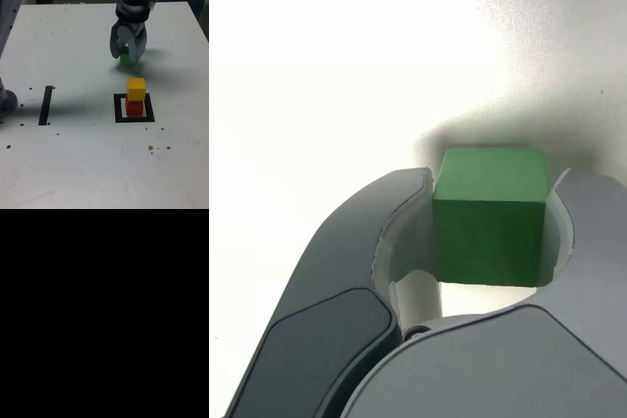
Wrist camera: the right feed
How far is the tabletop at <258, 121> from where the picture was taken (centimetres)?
Around 16.9 centimetres.

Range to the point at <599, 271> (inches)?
Around 2.7 inches.

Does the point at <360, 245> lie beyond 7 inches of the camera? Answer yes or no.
No.

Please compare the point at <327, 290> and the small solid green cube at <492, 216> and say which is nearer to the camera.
The point at <327, 290>.

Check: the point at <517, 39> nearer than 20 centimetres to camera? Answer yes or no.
Yes.

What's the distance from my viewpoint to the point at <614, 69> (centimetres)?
Around 12.9 centimetres.

